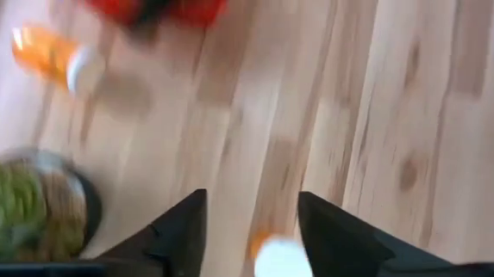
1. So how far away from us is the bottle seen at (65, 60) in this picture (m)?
0.244 m
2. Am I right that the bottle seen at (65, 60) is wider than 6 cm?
no
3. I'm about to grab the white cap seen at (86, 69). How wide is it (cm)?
3.4 cm
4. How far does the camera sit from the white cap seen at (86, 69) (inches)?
10.1 in
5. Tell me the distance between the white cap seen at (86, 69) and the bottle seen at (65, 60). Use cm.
1.7 cm
